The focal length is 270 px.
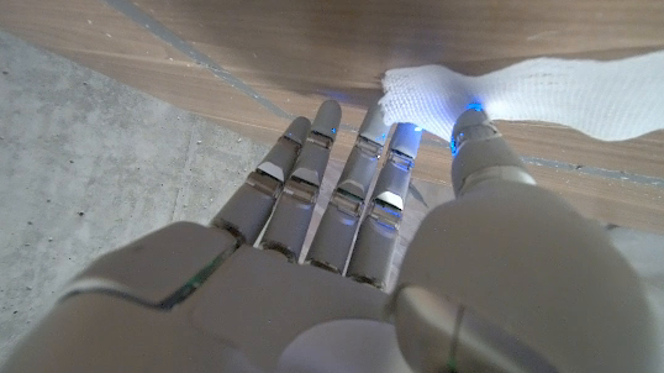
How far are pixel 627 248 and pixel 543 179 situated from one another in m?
0.263

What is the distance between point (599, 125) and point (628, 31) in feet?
0.192

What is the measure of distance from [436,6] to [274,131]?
1.005 feet

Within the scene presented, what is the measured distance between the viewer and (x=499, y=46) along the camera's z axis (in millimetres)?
86

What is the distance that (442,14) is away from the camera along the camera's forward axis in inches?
3.17

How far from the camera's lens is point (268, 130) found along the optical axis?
38.0cm

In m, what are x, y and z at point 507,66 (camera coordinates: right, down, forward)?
(0.060, -0.037, 0.094)

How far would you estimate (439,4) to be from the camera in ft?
0.254

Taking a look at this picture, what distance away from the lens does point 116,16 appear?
0.483 feet

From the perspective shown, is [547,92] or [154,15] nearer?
[547,92]

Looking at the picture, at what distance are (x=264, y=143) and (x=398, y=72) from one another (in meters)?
0.466

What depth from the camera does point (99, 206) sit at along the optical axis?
0.336m

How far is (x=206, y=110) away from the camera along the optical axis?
1.178 feet

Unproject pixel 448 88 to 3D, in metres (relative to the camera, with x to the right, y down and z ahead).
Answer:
(0.048, -0.037, 0.113)

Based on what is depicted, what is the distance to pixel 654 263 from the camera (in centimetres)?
34.3

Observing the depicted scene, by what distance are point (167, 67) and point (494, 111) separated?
0.222 metres

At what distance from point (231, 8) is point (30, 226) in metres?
0.337

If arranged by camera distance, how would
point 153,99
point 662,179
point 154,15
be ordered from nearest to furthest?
point 154,15, point 662,179, point 153,99

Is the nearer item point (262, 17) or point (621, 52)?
point (621, 52)

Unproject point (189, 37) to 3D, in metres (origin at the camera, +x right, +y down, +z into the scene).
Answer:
(-0.073, -0.070, 0.146)

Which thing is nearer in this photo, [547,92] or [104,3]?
[547,92]

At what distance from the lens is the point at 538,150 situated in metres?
0.163

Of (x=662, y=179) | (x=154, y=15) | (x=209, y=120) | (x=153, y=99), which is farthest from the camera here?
(x=209, y=120)
